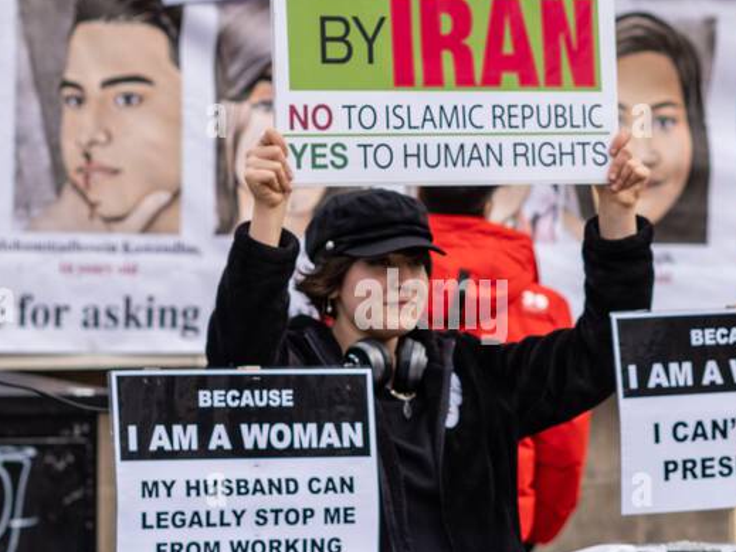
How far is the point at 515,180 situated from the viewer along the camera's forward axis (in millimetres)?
4979

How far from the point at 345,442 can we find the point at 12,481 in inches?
89.1

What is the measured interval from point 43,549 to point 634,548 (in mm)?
2696

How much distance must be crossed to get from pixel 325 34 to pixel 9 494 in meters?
2.24

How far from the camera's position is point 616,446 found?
8842 mm

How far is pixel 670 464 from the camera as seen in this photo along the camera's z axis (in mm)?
4829

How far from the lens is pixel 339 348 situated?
4.83 m

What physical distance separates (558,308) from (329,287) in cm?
110

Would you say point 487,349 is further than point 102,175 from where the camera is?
No

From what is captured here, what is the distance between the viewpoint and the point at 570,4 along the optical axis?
501cm

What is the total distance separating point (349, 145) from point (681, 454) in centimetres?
93

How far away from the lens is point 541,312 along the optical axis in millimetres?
5703

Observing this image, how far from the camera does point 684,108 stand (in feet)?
28.9

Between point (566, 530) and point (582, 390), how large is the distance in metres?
3.93

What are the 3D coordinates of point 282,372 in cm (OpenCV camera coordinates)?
(-16, 18, 449)

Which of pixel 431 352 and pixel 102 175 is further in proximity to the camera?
pixel 102 175

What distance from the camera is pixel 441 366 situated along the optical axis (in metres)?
4.81

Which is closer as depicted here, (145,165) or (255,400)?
(255,400)

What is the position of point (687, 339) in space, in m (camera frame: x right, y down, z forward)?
(0.66, 0.13, 4.85)

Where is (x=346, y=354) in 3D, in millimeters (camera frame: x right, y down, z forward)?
(-43, 158, 4774)

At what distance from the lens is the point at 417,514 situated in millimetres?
4737
